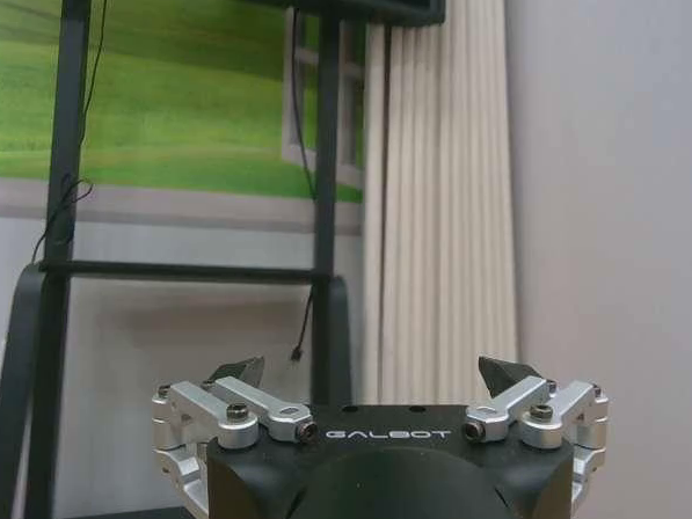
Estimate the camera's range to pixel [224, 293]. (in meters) The estimated depth of pixel [224, 293] from the camera is 1.06 m.
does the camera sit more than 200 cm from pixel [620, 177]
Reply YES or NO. NO.
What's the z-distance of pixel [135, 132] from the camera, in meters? Seen from the camera, pixel [135, 132] lies at a depth of 1.03 m.
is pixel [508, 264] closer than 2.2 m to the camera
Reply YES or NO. YES.
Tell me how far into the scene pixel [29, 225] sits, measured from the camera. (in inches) Along the camera's viewing axis, pixel [29, 225] is 38 in out.
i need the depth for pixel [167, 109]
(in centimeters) Pixel [167, 109] lies at roughly 105 cm from the camera.
